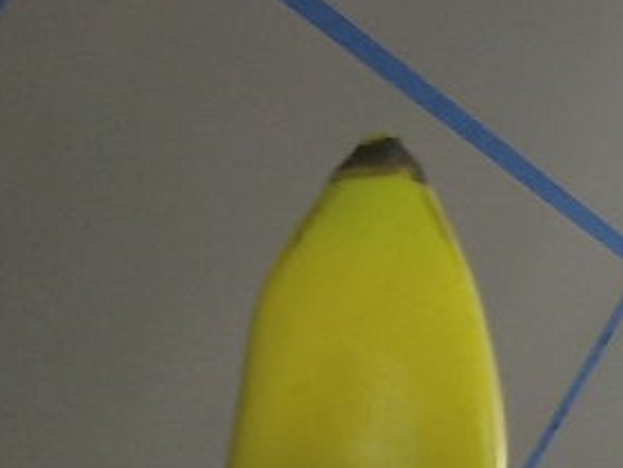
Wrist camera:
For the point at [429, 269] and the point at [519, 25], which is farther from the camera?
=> the point at [519, 25]
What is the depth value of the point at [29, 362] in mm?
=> roughly 377 millimetres
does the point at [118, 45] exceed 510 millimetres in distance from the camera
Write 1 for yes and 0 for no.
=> 0
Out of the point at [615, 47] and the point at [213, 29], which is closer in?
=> the point at [213, 29]
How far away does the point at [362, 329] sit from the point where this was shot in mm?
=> roughly 139 millimetres
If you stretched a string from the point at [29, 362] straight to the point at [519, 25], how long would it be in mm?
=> roughly 255 millimetres
